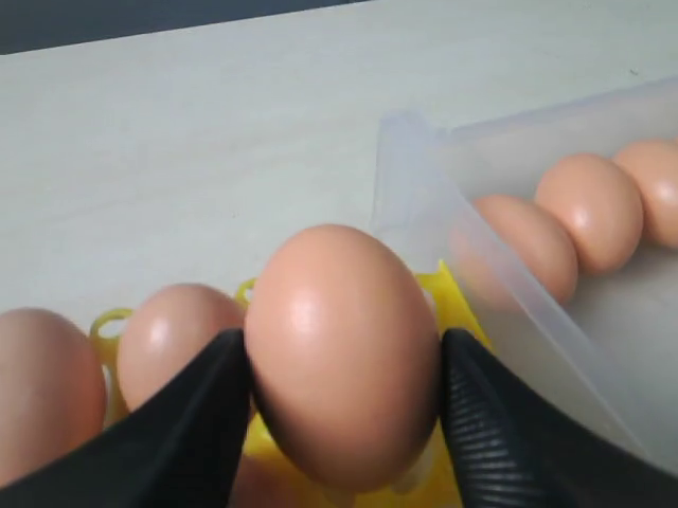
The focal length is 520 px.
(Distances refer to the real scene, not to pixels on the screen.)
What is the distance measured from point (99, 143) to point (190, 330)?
228 mm

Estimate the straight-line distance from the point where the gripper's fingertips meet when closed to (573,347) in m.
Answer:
0.070

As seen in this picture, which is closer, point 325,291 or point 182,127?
point 325,291

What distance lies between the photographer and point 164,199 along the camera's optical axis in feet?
0.958

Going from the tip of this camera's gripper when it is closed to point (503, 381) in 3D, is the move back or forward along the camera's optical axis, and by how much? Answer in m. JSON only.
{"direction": "back", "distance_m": 0.028}

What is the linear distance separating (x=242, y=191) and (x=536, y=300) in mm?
184

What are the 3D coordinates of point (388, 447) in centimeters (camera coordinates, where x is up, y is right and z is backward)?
(-4.2, 1.0, -10.2)

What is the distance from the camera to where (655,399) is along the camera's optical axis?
0.657 feet

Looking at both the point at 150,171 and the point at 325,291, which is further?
the point at 150,171

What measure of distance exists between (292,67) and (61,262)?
0.218 m

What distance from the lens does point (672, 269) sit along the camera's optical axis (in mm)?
244

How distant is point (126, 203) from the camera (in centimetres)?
29.0

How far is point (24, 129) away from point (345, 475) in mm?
333

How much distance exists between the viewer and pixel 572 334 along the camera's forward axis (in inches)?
5.83

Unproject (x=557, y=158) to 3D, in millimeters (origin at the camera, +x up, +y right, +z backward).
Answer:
(34, 103, -246)

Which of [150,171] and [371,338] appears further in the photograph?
[150,171]

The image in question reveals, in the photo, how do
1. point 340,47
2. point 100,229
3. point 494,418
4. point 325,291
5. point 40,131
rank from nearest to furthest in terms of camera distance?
point 494,418, point 325,291, point 100,229, point 40,131, point 340,47

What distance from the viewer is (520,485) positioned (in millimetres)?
71

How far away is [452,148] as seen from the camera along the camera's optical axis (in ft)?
0.711

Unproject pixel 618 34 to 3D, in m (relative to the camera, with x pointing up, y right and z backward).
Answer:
(0.156, 0.223, -0.419)

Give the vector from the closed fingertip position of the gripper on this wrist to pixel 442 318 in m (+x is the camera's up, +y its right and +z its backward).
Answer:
(0.000, 0.037, -0.073)

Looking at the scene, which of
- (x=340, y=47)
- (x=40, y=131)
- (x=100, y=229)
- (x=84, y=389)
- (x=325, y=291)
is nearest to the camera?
(x=325, y=291)

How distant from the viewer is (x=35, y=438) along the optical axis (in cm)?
13.8

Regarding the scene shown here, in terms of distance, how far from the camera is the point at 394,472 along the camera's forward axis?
0.106 metres

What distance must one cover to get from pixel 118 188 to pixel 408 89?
0.667ft

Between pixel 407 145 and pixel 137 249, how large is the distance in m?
0.148

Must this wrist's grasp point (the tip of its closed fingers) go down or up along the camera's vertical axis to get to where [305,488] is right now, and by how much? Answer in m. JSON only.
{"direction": "down", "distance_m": 0.031}
